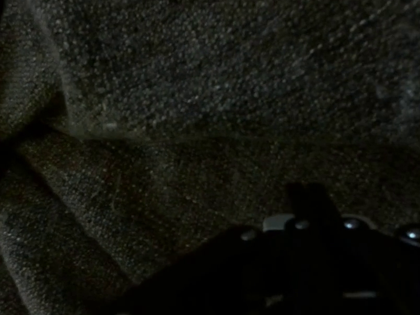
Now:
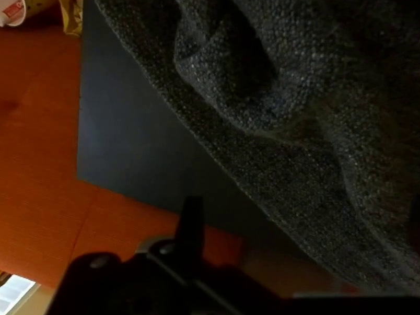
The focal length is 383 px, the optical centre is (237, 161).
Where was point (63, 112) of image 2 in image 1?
hidden
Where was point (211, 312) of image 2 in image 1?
on the gripper
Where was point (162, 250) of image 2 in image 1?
on the gripper
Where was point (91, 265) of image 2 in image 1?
on the gripper
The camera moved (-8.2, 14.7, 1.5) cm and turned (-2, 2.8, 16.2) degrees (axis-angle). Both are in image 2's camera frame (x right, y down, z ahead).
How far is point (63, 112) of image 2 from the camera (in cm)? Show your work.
In image 1: hidden, so can't triangulate
Depth by eye ≈ 57.7 cm
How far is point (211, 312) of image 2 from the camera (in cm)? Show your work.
In image 1: it moves with the camera, so can't triangulate
Depth by eye ≈ 9.2 cm
